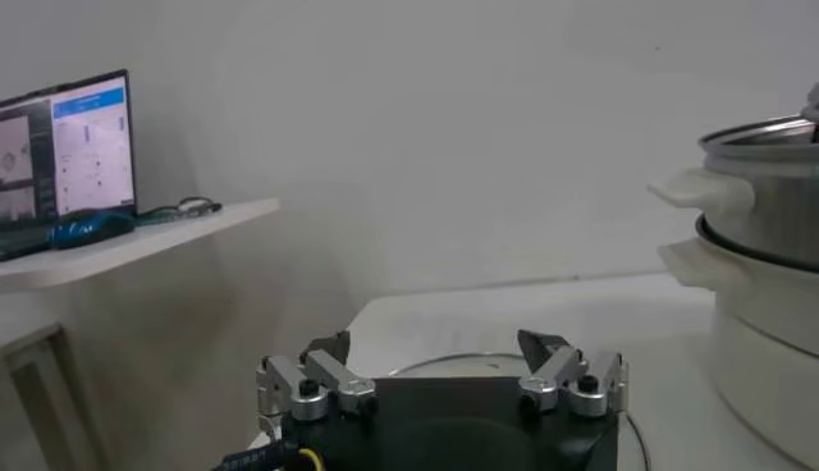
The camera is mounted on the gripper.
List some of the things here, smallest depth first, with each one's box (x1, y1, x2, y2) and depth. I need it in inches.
- white electric steamer pot: [649, 88, 819, 471], 10.6 in
- white wall shelf: [0, 198, 279, 293], 13.6 in
- blue computer mouse: [49, 209, 136, 248], 17.9 in
- laptop: [0, 70, 136, 260], 28.5 in

